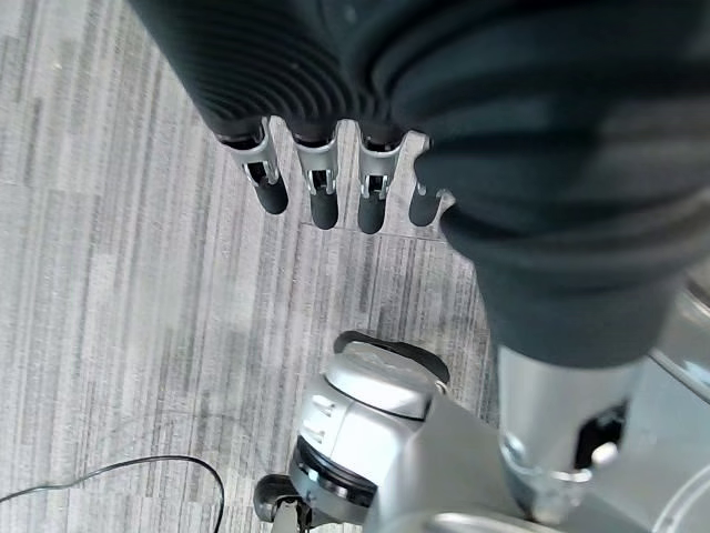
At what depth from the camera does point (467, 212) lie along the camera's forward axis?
0.07 meters

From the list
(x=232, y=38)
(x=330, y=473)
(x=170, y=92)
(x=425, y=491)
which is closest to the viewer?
(x=232, y=38)

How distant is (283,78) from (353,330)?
487 mm

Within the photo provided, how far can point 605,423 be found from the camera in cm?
8.4

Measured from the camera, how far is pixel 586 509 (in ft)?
0.42

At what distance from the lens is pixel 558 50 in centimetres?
4.3

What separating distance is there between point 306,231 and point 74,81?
430mm

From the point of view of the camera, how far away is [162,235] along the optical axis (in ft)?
1.79

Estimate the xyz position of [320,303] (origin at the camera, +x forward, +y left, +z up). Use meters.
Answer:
(0.548, 0.067, -0.026)

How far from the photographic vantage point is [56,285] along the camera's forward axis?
1.817 feet

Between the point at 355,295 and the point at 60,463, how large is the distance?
21.95 inches

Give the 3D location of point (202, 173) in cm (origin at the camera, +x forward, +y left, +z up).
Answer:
(54.1, 24.9, 17.7)

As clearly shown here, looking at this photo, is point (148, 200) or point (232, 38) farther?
point (148, 200)

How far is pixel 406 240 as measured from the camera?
21.31 inches

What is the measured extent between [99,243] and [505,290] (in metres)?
0.65

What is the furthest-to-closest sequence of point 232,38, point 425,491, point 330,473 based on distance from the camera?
point 330,473 → point 425,491 → point 232,38

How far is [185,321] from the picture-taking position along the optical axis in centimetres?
55.5

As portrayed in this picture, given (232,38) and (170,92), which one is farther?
(170,92)

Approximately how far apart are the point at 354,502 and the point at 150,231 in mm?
513

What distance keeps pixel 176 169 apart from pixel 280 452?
0.48m

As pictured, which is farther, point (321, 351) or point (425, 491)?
point (321, 351)

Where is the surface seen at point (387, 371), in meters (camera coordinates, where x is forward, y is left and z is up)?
(0.228, -0.017, -0.056)

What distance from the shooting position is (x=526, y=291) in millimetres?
66
